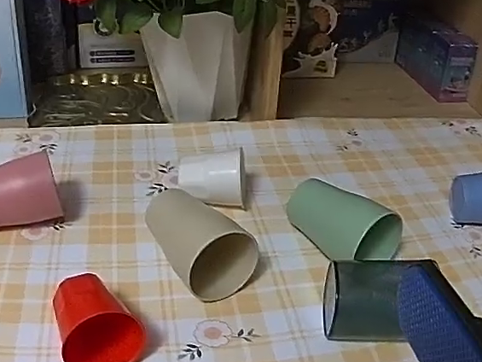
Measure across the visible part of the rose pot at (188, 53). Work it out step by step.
Real size ≈ 13.7 cm
Edge pixels: (152, 74), (248, 62)
Size in the image = sqrt((248 - 152)^2 + (74 - 62)^2) = 97 px
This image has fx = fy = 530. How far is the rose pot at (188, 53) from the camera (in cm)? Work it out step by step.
Depth = focal length * real size / size in the image = 530 * 13.7 / 97 = 74.9 cm
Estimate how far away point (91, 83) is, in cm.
91.0
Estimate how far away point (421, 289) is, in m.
0.10
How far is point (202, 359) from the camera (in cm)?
38.8
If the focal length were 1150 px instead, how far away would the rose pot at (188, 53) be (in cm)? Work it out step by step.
Depth = focal length * real size / size in the image = 1150 * 13.7 / 97 = 162.4 cm
